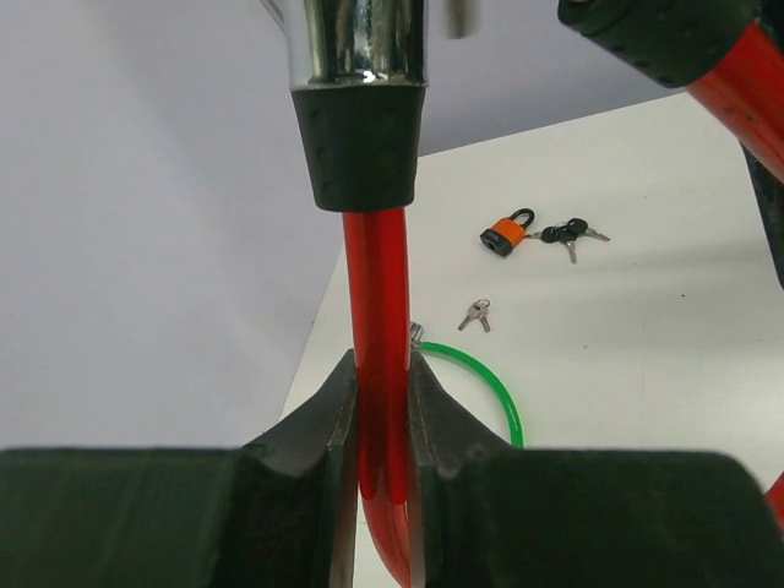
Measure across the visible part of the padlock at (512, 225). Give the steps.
True size ≈ 7.8 cm
Edge pixels: (490, 248), (530, 208)
Apparent size = √((530 - 490)² + (248 - 208)²) = 57 px
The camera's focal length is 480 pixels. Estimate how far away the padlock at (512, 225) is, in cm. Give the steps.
Depth = focal length · true size / apparent size = 480 · 7.8 / 57 = 65.7 cm
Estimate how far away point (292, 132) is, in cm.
72.0
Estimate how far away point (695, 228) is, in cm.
50.6
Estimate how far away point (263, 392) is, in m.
0.650
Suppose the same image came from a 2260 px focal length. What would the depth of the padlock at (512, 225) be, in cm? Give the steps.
Depth = focal length · true size / apparent size = 2260 · 7.8 / 57 = 309.3 cm
